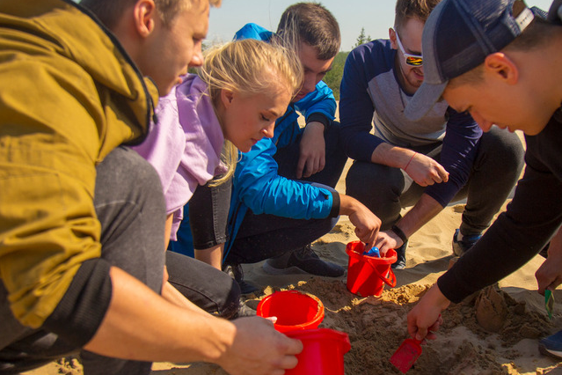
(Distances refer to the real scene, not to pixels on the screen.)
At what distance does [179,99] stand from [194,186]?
0.38m

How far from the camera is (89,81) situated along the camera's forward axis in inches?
50.4

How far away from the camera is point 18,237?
1.08 metres

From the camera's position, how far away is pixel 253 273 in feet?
11.3

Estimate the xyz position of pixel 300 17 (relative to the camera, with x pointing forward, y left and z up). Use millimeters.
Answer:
(3484, -129, 1077)

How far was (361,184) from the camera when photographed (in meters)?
3.34

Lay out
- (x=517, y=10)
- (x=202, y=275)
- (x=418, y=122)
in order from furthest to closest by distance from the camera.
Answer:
(x=418, y=122) > (x=202, y=275) > (x=517, y=10)

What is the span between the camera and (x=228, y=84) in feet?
8.16

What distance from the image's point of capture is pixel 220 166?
2.59 m

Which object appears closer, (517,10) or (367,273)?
(517,10)

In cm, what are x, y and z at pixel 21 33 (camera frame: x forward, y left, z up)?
(128, 58, 34)

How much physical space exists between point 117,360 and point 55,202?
57 centimetres

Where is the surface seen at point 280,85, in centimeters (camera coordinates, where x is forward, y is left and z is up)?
(251, 0, 46)

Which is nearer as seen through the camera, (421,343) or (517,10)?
(517,10)

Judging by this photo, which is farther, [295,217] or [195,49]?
[295,217]

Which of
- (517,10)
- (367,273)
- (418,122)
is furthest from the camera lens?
(418,122)

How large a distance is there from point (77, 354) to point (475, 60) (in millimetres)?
1821

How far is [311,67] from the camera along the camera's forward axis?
3537mm

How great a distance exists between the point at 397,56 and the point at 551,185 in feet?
5.76

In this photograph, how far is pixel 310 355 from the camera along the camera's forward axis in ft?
5.44

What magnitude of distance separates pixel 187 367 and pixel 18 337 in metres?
0.96

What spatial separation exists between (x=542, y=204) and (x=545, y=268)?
1.90ft

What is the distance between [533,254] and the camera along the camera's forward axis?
218 centimetres
